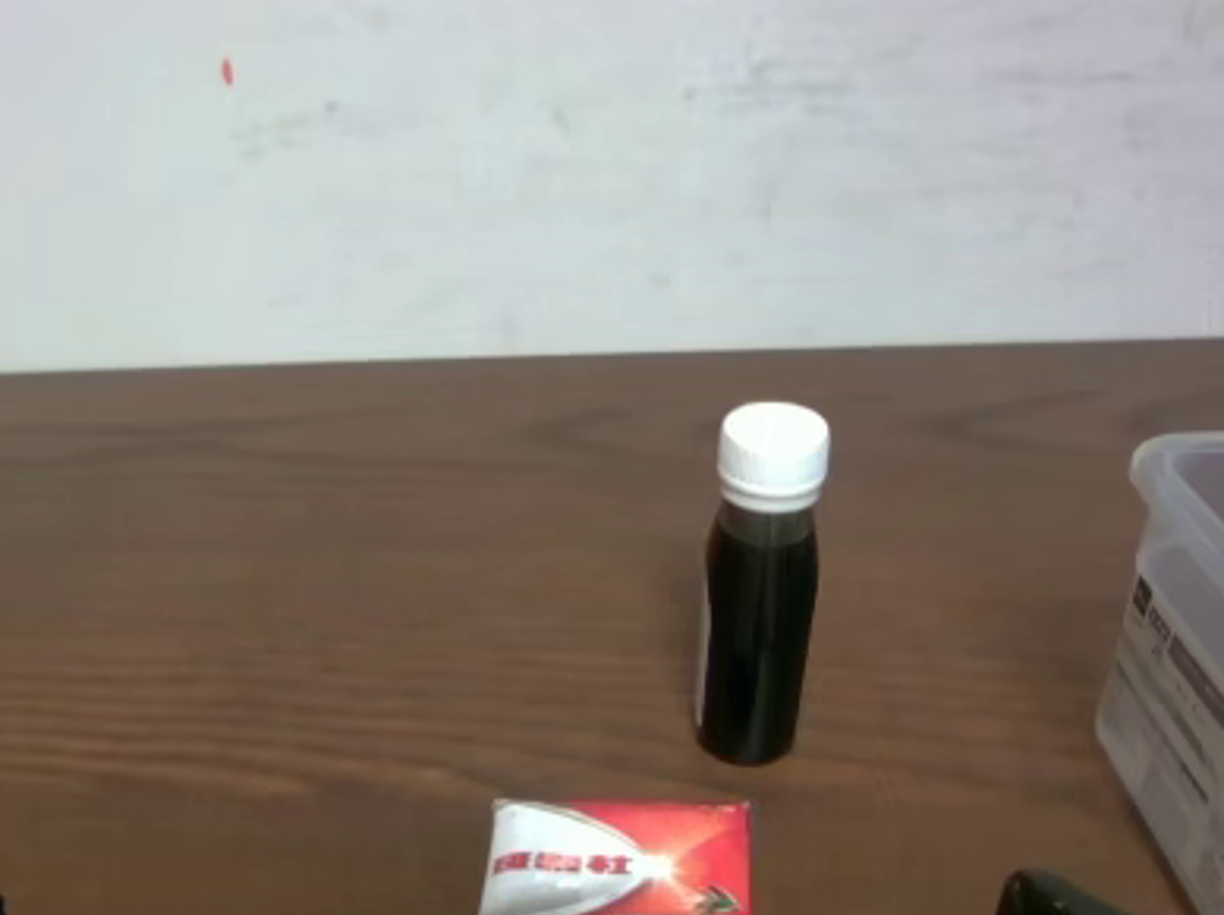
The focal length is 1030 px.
The white printed sticker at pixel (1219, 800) stays where it is. Does the white cap at pixel (772, 435) need to move up or down in the image to get there? down
Is the white cap at pixel (772, 435) small enough across to fit between gripper fingers set to 2 inches? yes
Taking the white printed sticker as the reference point, is the white cap at pixel (772, 435) to the right or to the left in the picture? left
Toward the bottle: must the white printed sticker shift left or right in the frame? left
Does the bottle measure narrower than 2 inches? yes
